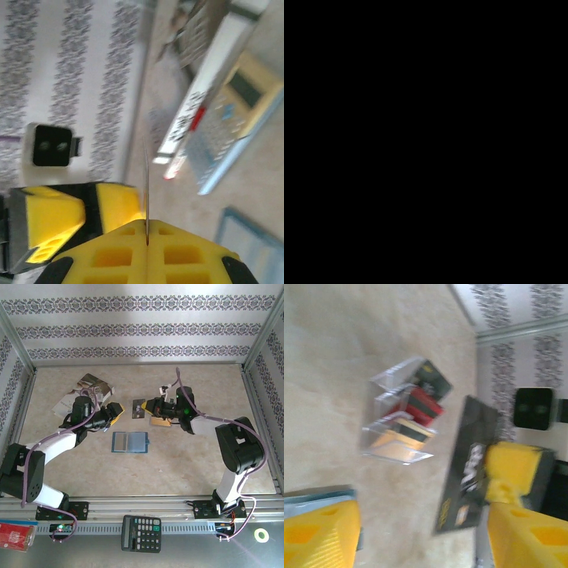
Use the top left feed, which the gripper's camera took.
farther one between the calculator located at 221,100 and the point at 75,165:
point at 75,165
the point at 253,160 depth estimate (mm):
241
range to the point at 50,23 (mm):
625
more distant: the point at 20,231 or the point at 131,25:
point at 131,25
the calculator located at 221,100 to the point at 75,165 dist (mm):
529
